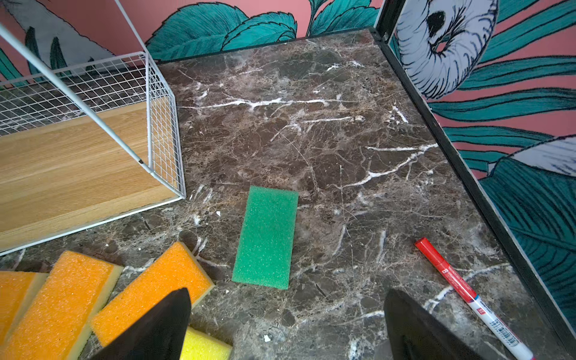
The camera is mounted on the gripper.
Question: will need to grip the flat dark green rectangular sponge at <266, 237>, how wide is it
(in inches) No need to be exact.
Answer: roughly 3 in

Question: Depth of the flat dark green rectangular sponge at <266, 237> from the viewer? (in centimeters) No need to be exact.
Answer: It's 26 cm away.

